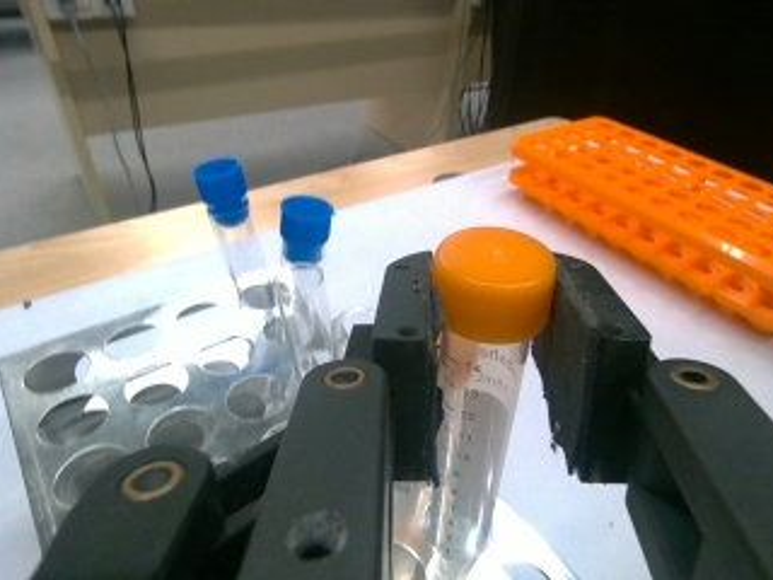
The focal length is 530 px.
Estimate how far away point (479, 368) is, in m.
0.102
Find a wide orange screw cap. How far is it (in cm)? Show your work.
Location: (493, 267)
Endpoints: (436, 285), (551, 285)
Apparent size = 551 − 436 = 115 px
True size ≈ 2.2 cm
Depth = focal length × true size ÷ apparent size = 530 × 2.2 ÷ 115 = 10.1 cm
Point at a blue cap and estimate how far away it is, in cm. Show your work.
Location: (305, 211)
Endpoints: (306, 196), (306, 259)
Apparent size = 259 − 196 = 63 px
True size ≈ 2.0 cm
Depth = focal length × true size ÷ apparent size = 530 × 2.0 ÷ 63 = 16.8 cm
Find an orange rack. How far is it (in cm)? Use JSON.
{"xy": [764, 250], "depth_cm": 32.2}
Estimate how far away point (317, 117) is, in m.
2.334
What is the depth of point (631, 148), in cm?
43.8
